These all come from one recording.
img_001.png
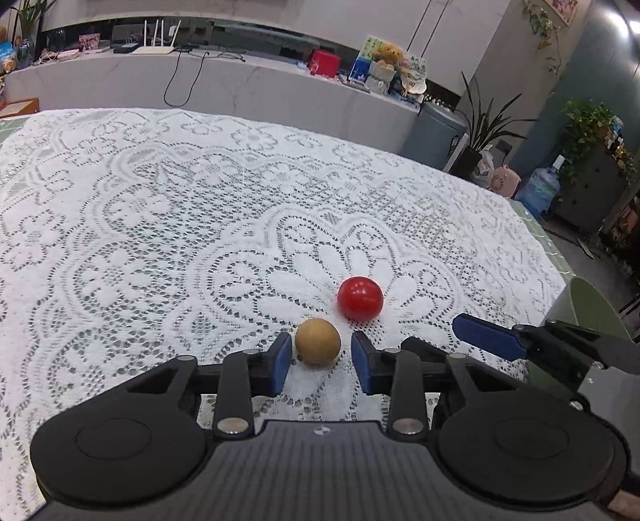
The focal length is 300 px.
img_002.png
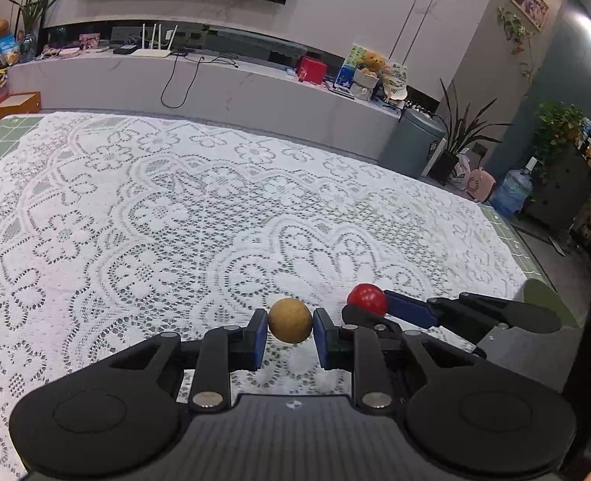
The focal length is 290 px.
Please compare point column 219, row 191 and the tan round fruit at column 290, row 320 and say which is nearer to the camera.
The tan round fruit at column 290, row 320.

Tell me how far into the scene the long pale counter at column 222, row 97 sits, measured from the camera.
50.0 inches.

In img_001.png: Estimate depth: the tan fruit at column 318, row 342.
6.3 inches.

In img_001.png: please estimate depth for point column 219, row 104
46.8 inches.

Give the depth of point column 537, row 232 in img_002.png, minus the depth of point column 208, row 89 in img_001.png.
38.3 inches.

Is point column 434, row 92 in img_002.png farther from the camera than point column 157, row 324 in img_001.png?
Yes.

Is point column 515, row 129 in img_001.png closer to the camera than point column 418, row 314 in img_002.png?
No.

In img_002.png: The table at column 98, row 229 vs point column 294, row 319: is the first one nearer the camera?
No.

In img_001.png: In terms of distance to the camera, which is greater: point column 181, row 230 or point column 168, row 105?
Point column 168, row 105.

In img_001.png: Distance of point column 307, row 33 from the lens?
47.0 inches.

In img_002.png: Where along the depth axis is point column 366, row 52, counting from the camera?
53.8 inches.

